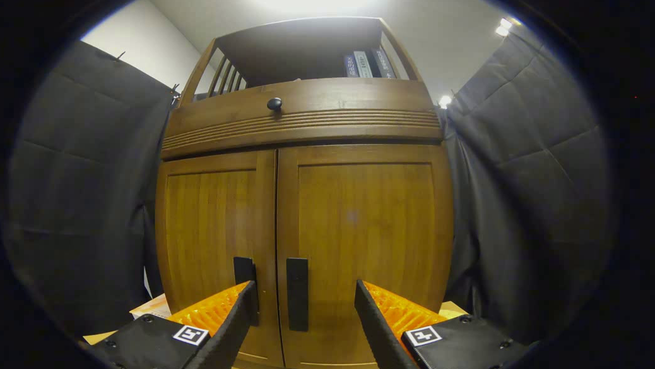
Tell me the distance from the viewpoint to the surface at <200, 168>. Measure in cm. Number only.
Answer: 31
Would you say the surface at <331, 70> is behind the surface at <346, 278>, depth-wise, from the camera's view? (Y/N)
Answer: Y.
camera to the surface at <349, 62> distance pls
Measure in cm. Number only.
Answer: 51
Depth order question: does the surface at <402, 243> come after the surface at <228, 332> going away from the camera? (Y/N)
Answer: Y.
